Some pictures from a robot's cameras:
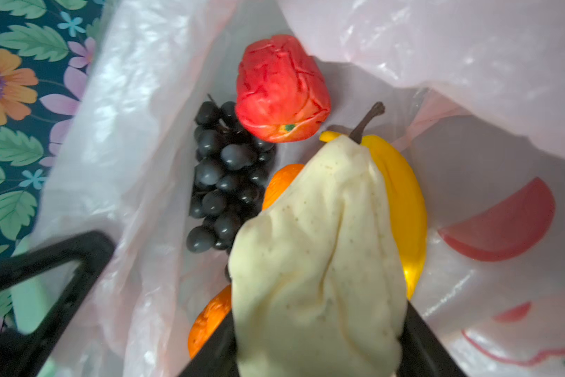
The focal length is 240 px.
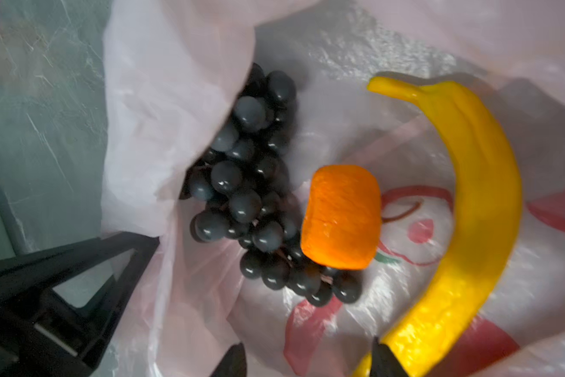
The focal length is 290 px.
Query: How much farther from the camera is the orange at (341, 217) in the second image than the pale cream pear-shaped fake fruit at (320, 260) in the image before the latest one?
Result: 7.3 cm
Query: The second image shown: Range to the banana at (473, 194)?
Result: about 13.9 cm
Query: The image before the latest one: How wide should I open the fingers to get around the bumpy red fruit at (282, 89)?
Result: about 6.3 cm
